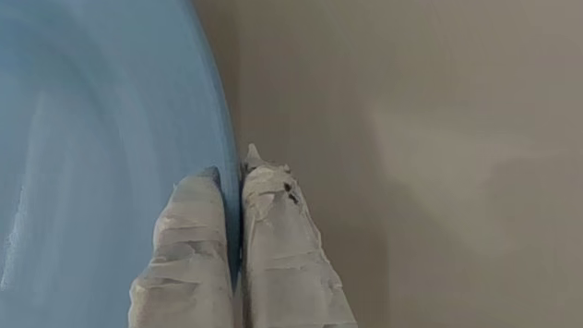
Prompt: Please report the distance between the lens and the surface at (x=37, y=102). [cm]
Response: Approx. 17.1 cm.

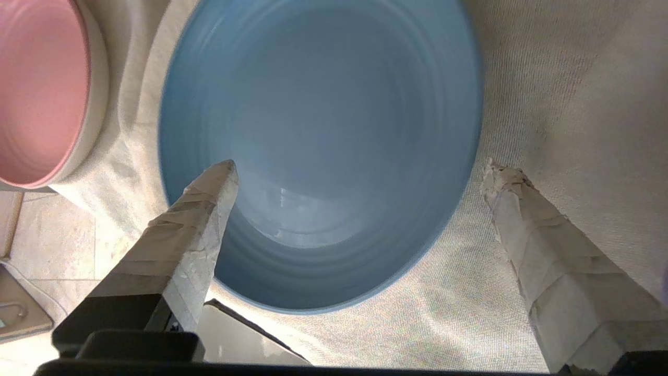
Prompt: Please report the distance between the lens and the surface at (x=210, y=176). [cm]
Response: Approx. 11.6 cm.

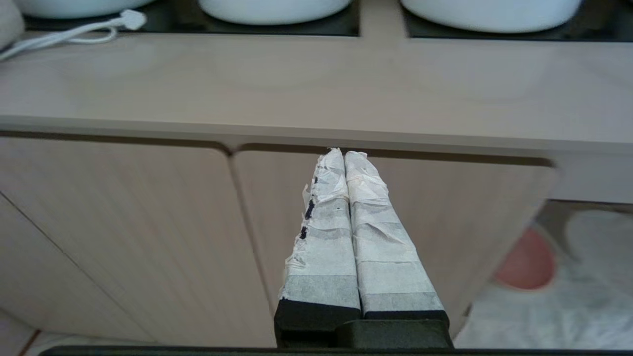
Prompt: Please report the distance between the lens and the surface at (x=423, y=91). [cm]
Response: Approx. 42.9 cm.

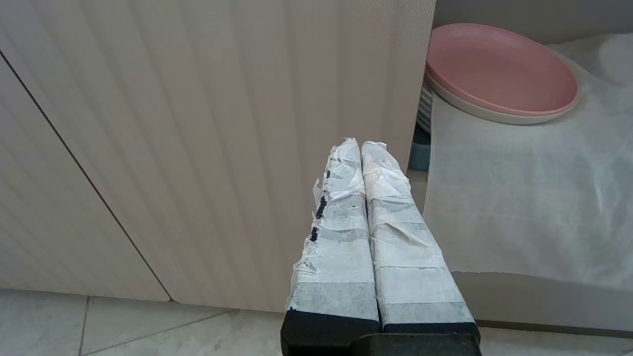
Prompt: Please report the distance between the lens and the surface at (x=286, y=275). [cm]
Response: Approx. 61.5 cm.

